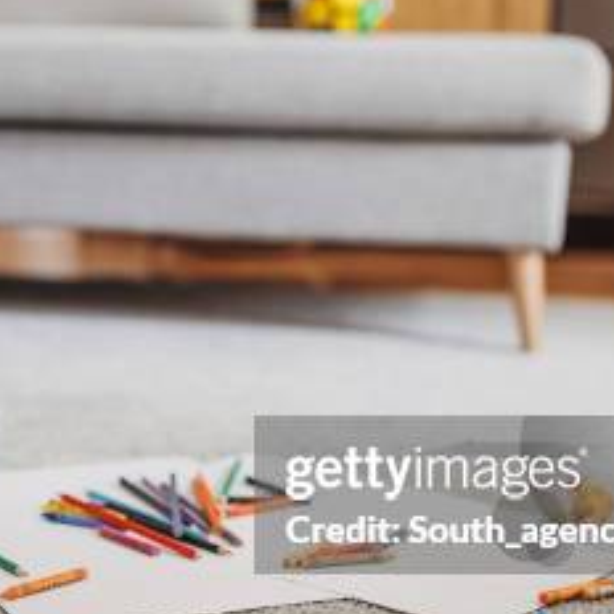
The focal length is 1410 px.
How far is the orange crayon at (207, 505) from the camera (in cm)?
115.5
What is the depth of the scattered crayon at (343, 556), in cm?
104.0
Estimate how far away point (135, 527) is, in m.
1.112
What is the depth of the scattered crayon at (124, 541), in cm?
107.9
